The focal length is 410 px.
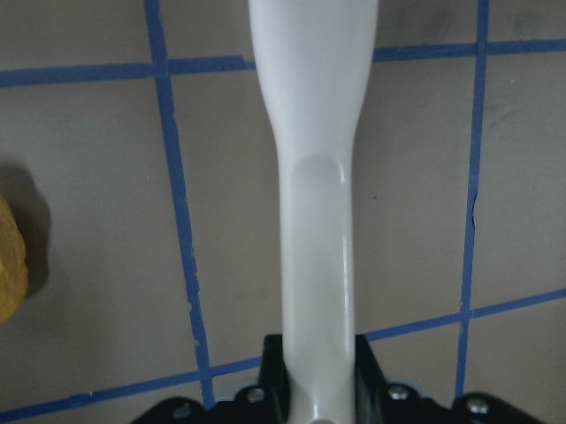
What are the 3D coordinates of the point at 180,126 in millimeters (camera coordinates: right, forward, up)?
(-74, 282, 57)

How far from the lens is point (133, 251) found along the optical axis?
29.6 centimetres

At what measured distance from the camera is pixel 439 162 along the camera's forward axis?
1.117 ft

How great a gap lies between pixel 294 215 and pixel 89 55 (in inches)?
8.00

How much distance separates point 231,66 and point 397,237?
193mm

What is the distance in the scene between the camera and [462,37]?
1.039 feet

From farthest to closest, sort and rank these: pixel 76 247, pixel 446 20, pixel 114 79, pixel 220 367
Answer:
pixel 220 367, pixel 446 20, pixel 76 247, pixel 114 79

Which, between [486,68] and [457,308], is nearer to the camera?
[486,68]

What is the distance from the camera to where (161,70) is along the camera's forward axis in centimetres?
26.9

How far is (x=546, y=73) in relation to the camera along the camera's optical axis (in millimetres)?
344

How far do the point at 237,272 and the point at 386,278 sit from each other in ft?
0.433

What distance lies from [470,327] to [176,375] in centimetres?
27.6

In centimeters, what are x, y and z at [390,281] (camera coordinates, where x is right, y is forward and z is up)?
(9.0, 35.9, -6.3)

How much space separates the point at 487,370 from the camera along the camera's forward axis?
0.418m

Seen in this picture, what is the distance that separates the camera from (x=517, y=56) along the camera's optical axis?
0.333 metres

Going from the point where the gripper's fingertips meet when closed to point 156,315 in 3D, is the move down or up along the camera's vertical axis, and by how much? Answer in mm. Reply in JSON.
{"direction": "down", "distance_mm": 22}

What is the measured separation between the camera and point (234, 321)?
1.088ft

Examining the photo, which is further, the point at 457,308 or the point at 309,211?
the point at 457,308

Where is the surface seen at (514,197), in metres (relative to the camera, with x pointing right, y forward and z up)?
(0.205, 0.370, 0.011)

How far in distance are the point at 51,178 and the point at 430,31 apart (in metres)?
0.290

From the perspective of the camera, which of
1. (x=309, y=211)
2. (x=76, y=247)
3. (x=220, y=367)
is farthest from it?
(x=220, y=367)

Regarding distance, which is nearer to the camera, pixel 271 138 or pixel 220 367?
pixel 271 138

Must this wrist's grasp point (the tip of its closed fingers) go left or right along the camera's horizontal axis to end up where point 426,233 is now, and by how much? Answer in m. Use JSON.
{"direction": "right", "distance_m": 0.110}

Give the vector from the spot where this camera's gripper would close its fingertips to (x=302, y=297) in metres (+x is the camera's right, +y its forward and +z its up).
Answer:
(-0.006, -0.028, 0.032)

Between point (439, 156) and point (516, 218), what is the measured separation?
0.354 feet

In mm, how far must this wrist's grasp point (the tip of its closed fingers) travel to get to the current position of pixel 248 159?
175

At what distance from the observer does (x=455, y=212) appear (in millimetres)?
358
